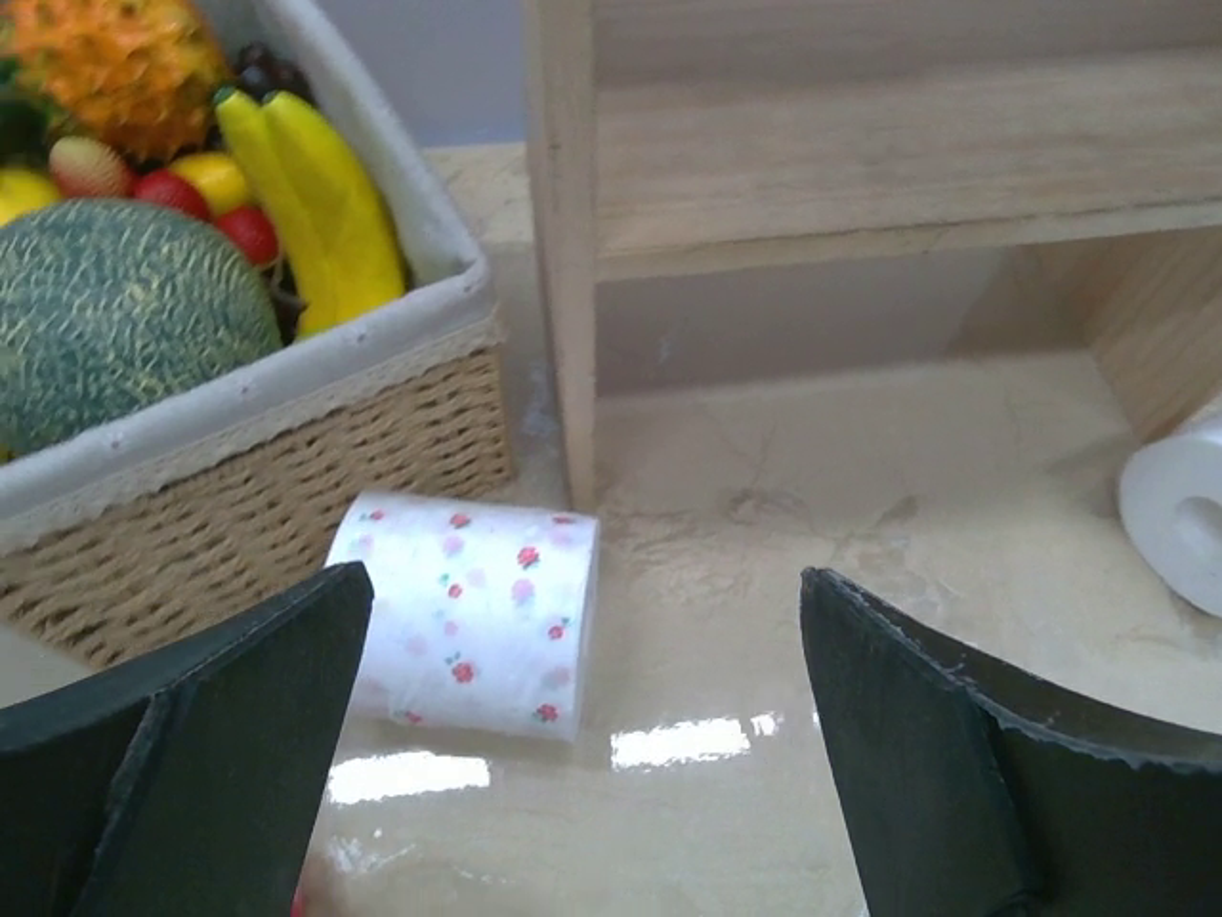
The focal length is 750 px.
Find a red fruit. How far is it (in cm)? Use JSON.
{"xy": [249, 228], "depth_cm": 42.3}
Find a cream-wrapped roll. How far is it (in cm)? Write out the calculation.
Location: (478, 639)
Endpoints: (445, 726), (469, 502)
Size in pixels = √((469 - 445)² + (726 - 502)²) = 225 px
Physical size ≈ 10.2 cm
Depth = focal length · physical size / size in pixels = 750 · 10.2 / 225 = 34.0 cm
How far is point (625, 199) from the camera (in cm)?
28.6
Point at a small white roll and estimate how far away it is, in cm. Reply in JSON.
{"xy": [1173, 476], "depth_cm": 41.3}
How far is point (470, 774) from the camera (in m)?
0.381
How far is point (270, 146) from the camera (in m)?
0.375
